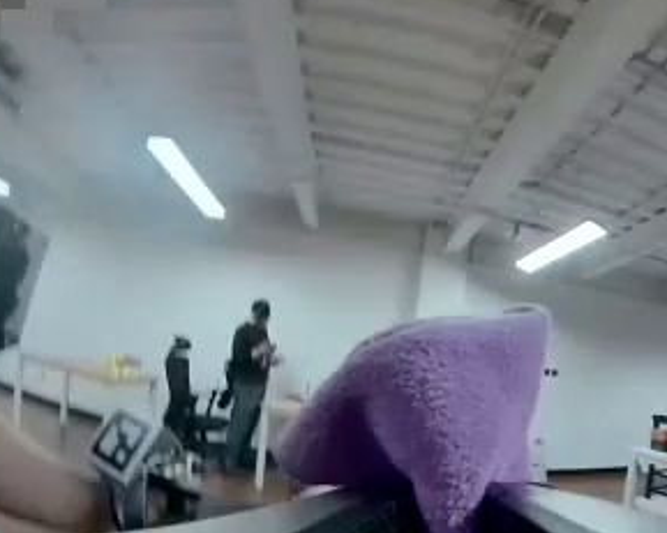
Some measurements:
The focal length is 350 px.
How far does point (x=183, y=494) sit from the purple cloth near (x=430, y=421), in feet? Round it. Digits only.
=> 1
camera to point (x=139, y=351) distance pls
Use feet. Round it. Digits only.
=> 13
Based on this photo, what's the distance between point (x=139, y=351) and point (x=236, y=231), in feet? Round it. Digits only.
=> 6
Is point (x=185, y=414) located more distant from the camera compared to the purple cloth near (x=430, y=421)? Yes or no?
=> Yes.
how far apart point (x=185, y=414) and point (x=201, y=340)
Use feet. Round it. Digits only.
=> 3
